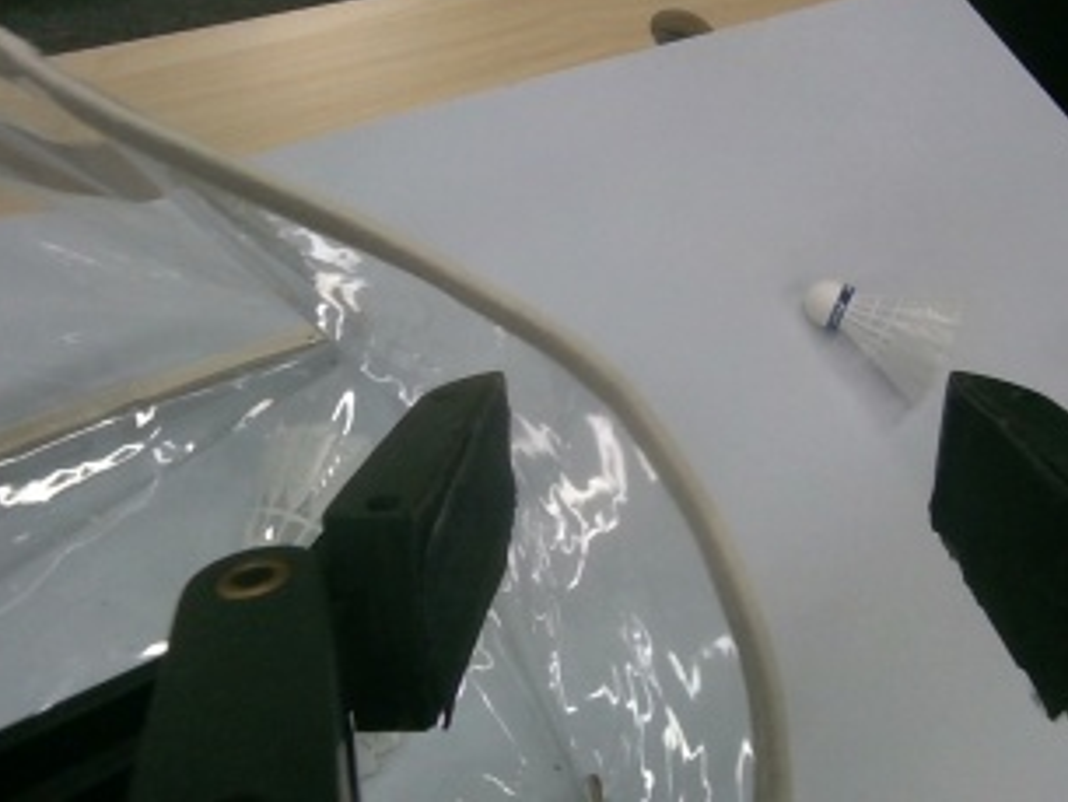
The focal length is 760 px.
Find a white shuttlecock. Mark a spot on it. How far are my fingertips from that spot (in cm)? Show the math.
Where the fingertips would meet: pixel (714, 432), depth ≈ 11.4 cm
White shuttlecock: pixel (901, 330), depth ≈ 39.2 cm
Forward = object depth − fingertip depth = 39.2 − 11.4 = 27.8 cm
Right of the fingertips ≈ 12.0 cm
Down from the fingertips ≈ -3.4 cm
Distance = √(forward² + right² + down²) = √(27.8² + 12.0² + (-3.4)²) = 30.5 cm
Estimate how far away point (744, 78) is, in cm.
49.1
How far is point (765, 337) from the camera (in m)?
0.41
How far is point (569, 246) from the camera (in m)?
0.40
